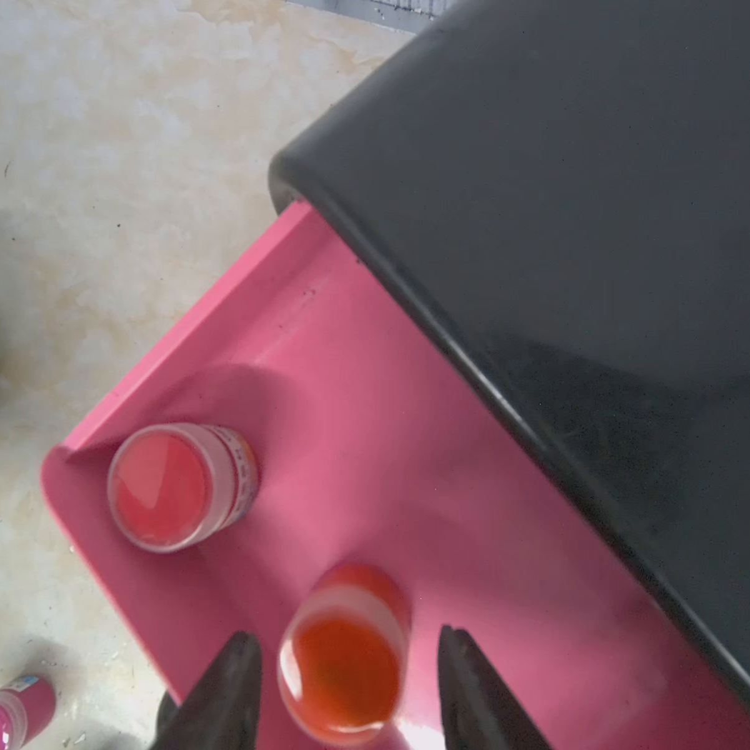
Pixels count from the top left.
- Which way must you shift to be aligned with the red can located at (175,485): left or right? Tell me briefly.
- Should be left.
- Which way and how far, horizontally and vertically, to line the fingers up with the drawer located at (344,389)? Give it in cm. Answer in a sentence.
- Adjust 0.3 cm left and 2.4 cm up.
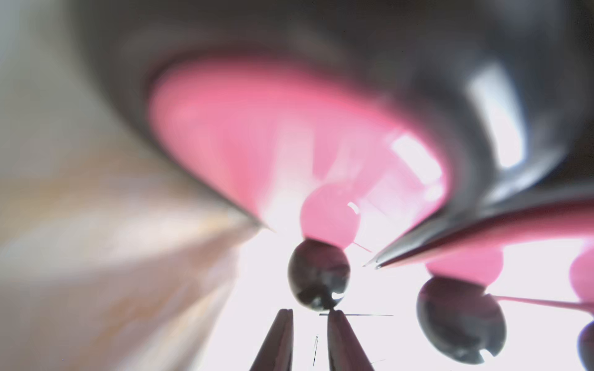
- Which way and how far, horizontally and vertically, to line the fingers up with the black knob? Give it in cm. Answer in a sentence.
- Adjust 0.6 cm right and 2.2 cm up.
